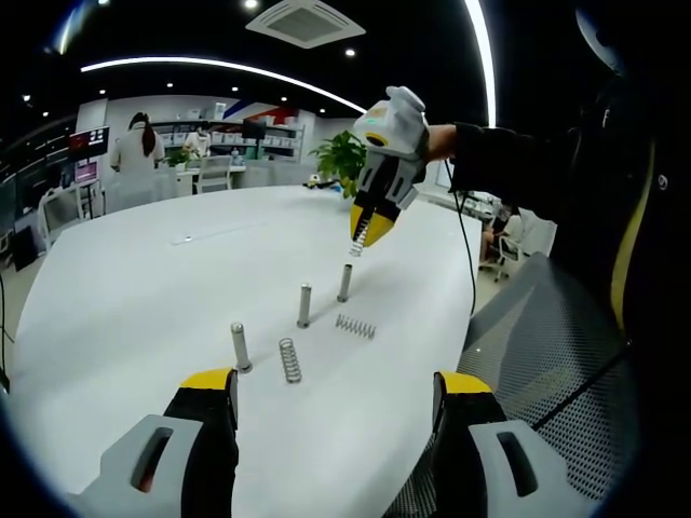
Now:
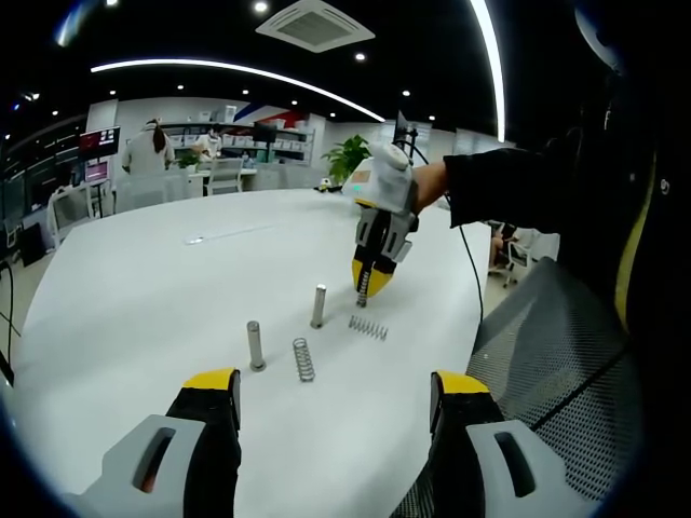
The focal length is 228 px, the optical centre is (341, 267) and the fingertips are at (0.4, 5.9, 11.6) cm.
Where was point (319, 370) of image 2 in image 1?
[306, 371]
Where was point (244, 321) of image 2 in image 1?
[228, 322]
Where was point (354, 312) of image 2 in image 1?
[341, 310]
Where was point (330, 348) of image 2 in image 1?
[318, 348]
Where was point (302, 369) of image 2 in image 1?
[289, 370]
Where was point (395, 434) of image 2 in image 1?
[386, 436]
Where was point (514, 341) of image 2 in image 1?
[507, 338]
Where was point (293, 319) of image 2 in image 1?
[279, 319]
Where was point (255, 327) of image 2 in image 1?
[239, 328]
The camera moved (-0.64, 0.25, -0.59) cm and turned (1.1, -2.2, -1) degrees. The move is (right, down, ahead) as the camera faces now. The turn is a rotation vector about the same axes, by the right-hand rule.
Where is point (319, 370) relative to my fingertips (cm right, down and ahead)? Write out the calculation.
Same point in image 1: (306, 371)
Lens distortion: small
Without the rotation = (306, 371) rotated by (-1.1, 2.2, 1) degrees = (313, 375)
Disparity in x = 313 − 319 = -6 px, too small to triangulate
Depth ≈ 22.1 cm
Right of the camera ≈ -2.2 cm
Down from the camera ≈ 10.8 cm
Offset = (right, down, depth) − fingertips = (-2.2, 10.8, 22.1) − (0.4, 5.9, 11.6) = (-2.6, 4.9, 10.5) cm
Between the fingers? no
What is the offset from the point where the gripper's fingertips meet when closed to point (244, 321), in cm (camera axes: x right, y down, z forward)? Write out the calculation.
Same point in image 1: (228, 322)
Lens distortion: too large to triangulate
Depth ≈ 26.9 cm
Right of the camera ≈ -12.4 cm
Down from the camera ≈ 6.8 cm
Offset = (right, down, depth) − fingertips = (-12.4, 6.8, 26.9) − (0.4, 5.9, 11.6) = (-12.8, 0.9, 15.3) cm
Between the fingers? no
